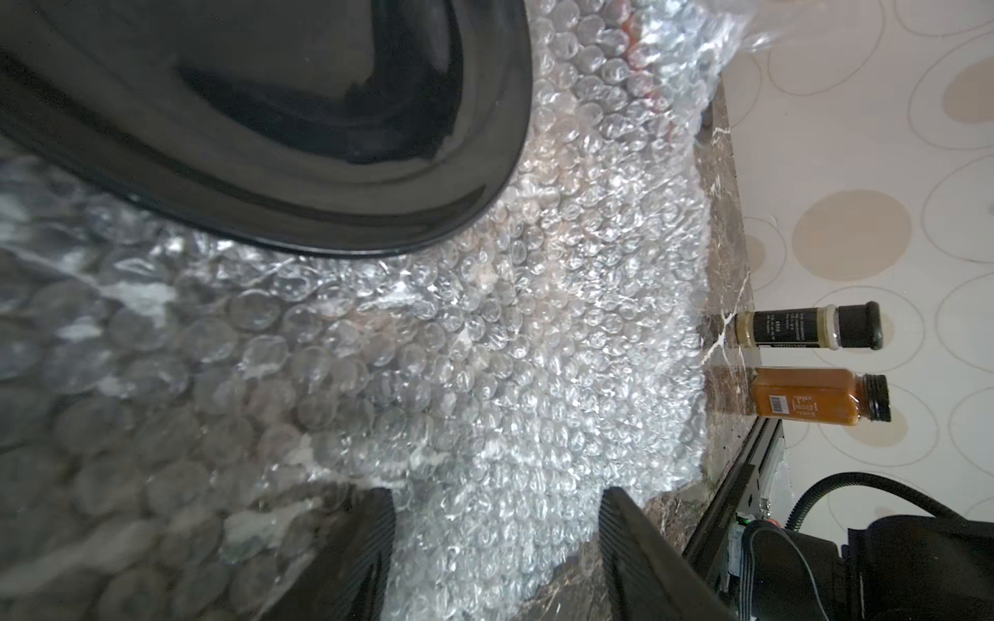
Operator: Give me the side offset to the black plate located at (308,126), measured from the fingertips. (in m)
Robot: Should be 0.047 m left.
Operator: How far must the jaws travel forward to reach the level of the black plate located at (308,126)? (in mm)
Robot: It's 38 mm.
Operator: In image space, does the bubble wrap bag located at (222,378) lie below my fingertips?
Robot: No.
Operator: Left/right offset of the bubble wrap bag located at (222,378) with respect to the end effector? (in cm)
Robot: About 5.9 cm left, I think.
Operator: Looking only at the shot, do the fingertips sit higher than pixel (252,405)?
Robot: No.
